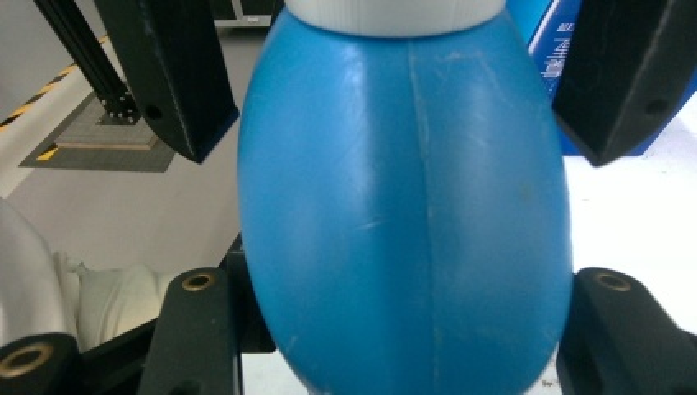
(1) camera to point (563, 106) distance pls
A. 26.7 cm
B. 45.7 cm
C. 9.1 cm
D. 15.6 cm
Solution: C
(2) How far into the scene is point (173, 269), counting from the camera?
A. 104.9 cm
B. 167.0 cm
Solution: A
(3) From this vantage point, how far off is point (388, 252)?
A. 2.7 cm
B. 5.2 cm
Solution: B
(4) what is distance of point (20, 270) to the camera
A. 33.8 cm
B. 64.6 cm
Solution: A
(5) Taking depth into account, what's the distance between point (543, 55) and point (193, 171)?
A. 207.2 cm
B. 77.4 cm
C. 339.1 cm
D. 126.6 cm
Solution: D
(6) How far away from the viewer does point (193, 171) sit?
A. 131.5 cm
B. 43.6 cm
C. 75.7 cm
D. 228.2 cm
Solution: A
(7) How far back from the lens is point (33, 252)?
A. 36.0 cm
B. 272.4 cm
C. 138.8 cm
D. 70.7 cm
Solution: A
